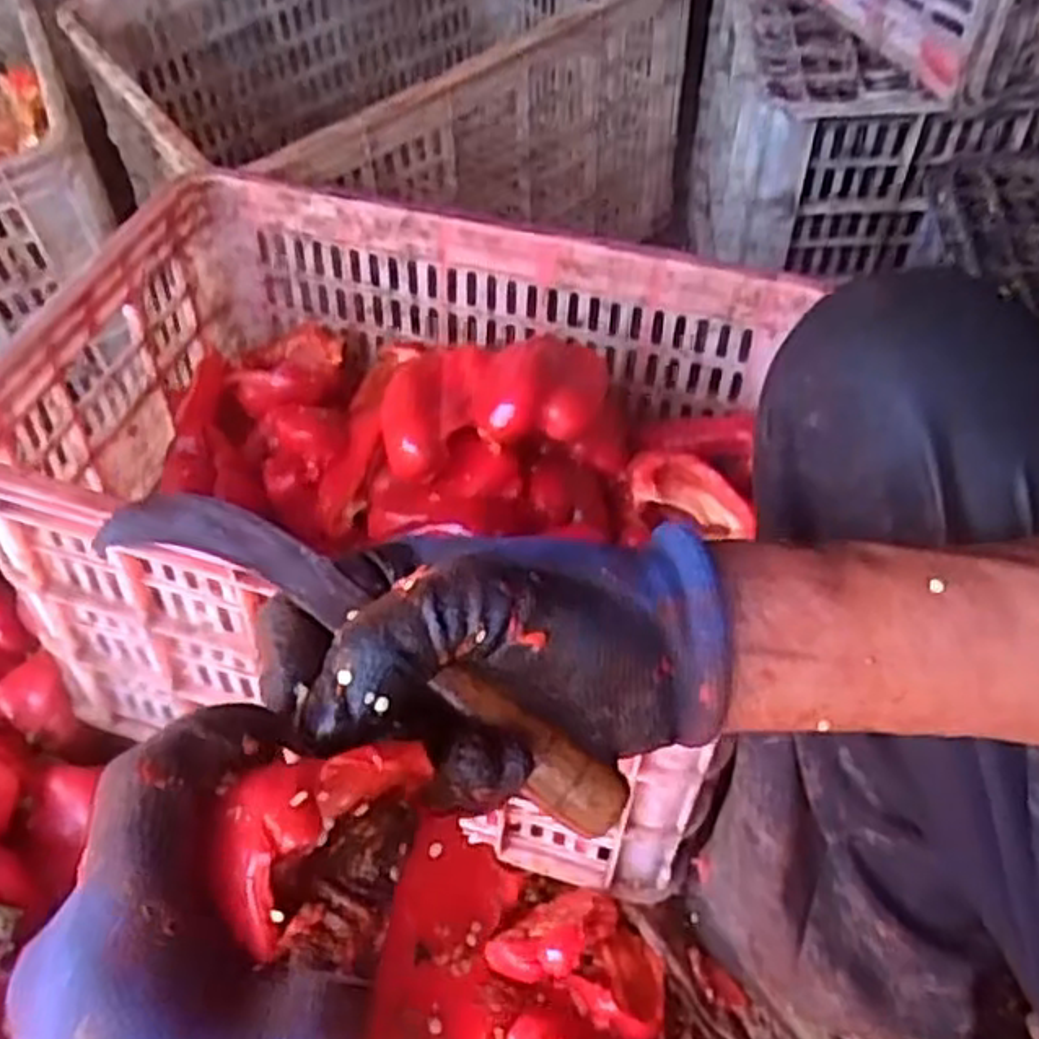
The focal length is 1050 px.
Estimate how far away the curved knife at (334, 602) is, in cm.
32.2
